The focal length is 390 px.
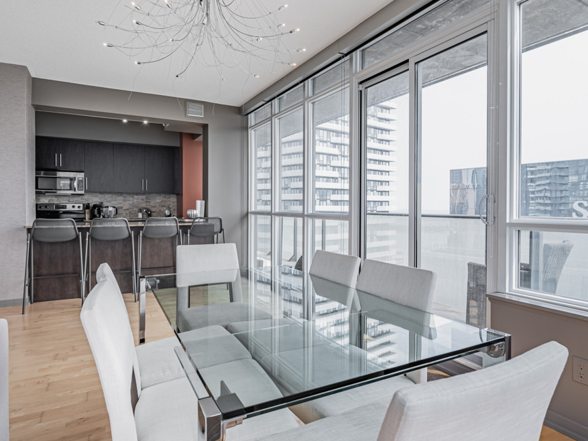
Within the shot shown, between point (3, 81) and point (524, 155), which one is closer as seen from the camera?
point (524, 155)

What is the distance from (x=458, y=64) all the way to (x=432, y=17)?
1.54ft

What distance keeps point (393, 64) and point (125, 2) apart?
7.14 feet

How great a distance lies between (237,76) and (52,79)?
2.35 meters

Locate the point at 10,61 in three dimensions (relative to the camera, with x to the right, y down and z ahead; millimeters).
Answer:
(-3123, -1758, 4320)

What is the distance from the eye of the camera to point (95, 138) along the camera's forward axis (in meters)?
6.78

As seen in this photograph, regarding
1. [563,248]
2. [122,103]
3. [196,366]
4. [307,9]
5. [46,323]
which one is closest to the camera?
[196,366]

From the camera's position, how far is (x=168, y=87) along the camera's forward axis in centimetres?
524

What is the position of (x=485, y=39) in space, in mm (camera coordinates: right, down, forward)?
(1255, -1192, 2535)

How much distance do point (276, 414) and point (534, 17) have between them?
8.27ft

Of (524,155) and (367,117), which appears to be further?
(367,117)

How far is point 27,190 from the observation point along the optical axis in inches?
182

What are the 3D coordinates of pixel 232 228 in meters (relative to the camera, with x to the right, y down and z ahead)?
(-0.97, 0.13, 6.22)

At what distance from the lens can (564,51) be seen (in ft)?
6.92

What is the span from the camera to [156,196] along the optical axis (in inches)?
297

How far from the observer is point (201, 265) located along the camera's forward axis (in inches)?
118

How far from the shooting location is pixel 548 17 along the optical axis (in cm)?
218

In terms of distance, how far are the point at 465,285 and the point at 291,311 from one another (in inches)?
57.2

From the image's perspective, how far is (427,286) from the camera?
6.03ft

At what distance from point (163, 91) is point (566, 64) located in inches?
188

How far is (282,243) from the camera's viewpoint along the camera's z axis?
5.33 metres

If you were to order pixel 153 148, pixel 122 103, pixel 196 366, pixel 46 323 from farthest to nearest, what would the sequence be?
pixel 153 148
pixel 122 103
pixel 46 323
pixel 196 366

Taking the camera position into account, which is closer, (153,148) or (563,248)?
(563,248)
